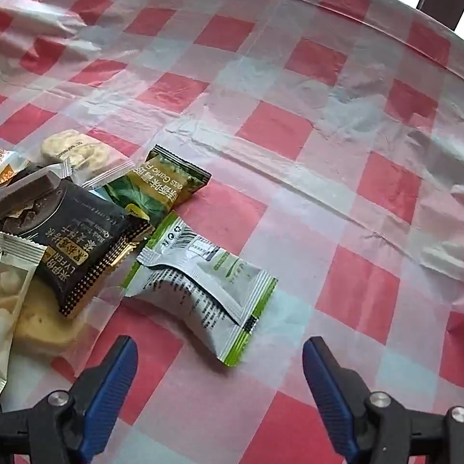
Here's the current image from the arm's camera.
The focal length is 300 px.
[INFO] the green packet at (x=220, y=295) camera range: 14.9 centimetres.
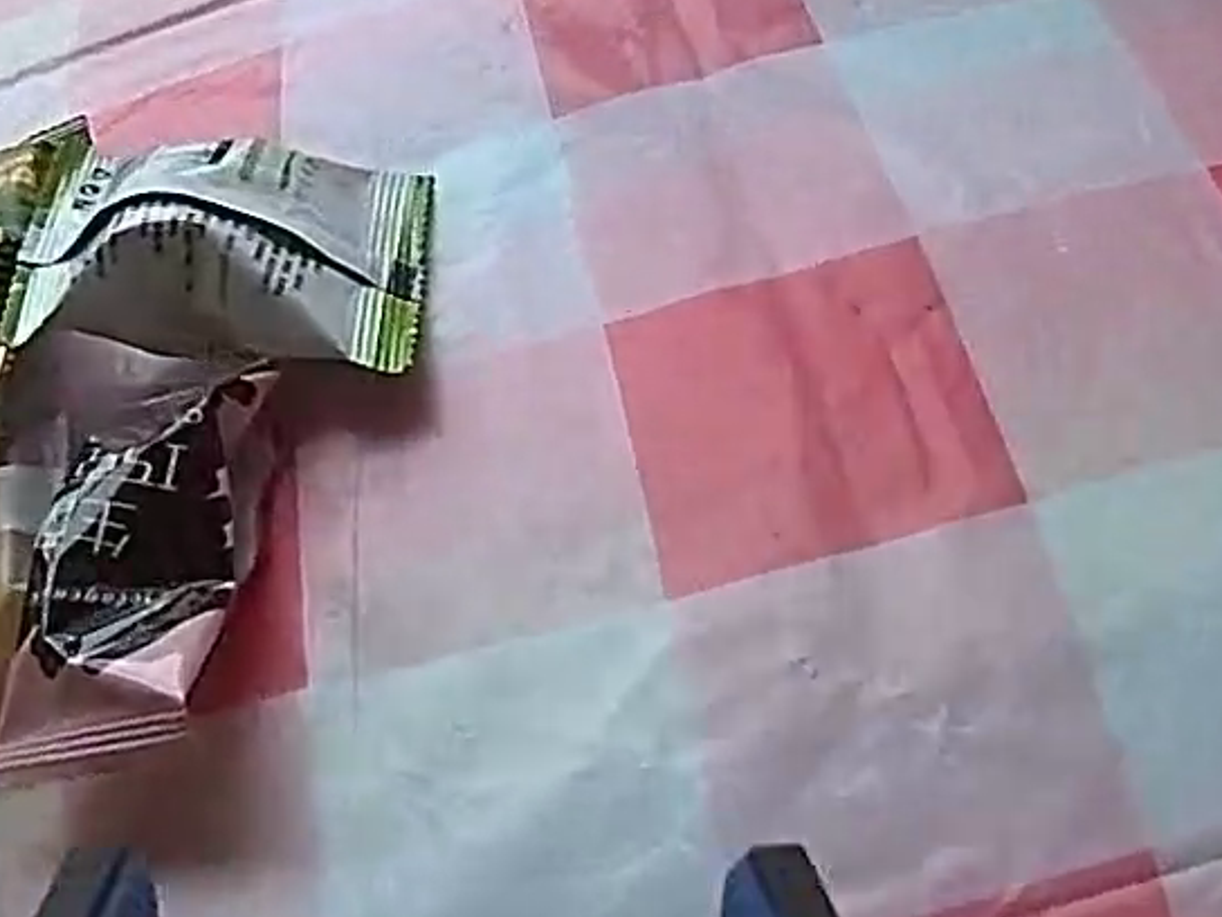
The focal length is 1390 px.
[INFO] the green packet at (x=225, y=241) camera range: 22.9 centimetres.
